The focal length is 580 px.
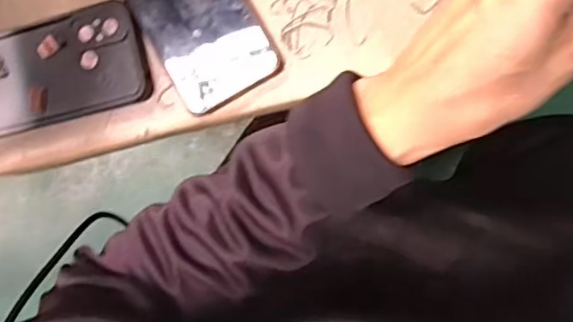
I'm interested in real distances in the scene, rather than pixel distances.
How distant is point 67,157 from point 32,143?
0.030 m

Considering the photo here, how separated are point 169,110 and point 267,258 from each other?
0.179 meters

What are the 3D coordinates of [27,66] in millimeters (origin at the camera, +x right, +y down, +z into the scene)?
(-201, -73, 426)

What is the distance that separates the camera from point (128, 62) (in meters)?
0.419

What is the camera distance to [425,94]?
25.6 centimetres

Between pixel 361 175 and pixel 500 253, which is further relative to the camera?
pixel 500 253

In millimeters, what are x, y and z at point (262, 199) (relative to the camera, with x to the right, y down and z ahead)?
(-13, 18, 292)

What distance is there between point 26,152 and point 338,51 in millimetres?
258

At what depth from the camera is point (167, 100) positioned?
0.430m

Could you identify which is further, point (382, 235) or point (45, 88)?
point (382, 235)

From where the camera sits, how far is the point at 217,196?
29.7 centimetres

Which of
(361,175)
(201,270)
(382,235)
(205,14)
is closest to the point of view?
(361,175)

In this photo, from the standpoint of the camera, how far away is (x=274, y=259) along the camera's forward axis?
0.299 m

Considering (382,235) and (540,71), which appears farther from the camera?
(382,235)

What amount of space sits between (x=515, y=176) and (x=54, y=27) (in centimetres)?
48.3

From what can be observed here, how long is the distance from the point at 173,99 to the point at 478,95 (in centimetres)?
24.7

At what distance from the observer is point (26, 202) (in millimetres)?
1294

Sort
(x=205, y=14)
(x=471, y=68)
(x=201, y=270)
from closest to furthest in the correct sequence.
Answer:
1. (x=471, y=68)
2. (x=201, y=270)
3. (x=205, y=14)

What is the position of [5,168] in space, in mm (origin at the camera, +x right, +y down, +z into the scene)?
(-229, 6, 455)

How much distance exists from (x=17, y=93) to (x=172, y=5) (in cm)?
14.3

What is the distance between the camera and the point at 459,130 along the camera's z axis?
0.840ft

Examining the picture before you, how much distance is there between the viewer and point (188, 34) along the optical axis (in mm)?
410

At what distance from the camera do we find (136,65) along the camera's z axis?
16.52 inches
